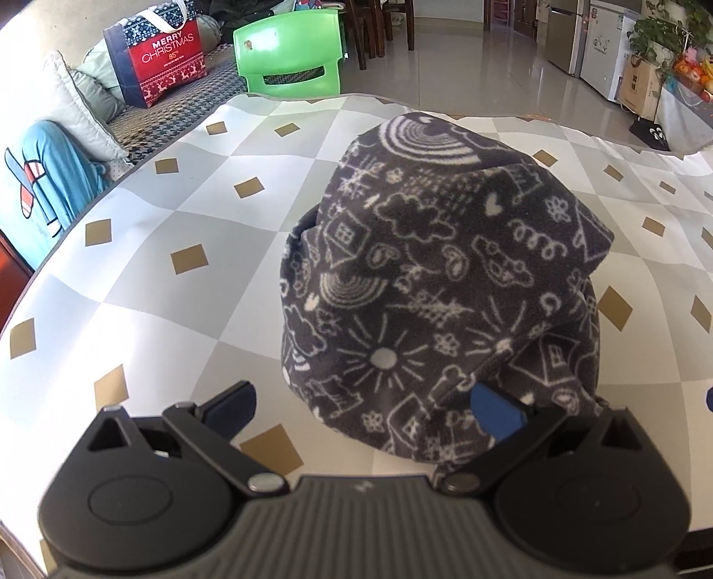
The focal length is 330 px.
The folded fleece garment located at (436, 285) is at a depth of 18 cm.
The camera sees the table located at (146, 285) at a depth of 33 cm.
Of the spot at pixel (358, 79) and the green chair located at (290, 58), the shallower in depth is the green chair located at (290, 58).
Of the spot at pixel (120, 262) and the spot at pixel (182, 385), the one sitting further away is the spot at pixel (120, 262).
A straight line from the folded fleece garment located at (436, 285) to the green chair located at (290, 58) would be 81 cm long.
